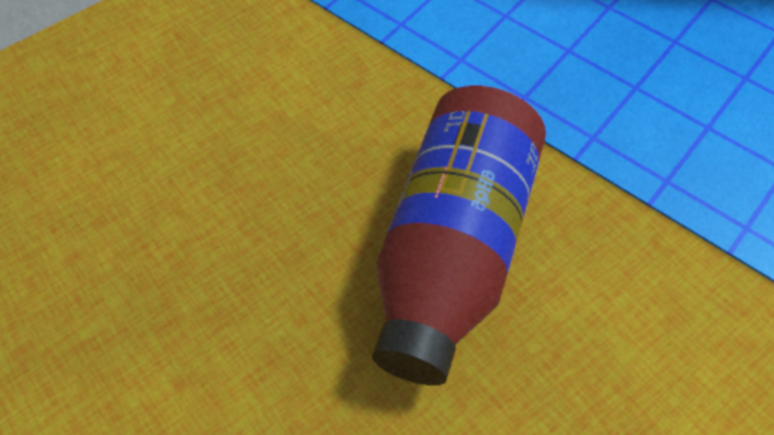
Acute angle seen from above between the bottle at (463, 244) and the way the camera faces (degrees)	22
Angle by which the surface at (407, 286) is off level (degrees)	38
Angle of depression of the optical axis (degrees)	59
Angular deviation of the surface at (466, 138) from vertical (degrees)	81
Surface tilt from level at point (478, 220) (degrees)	24
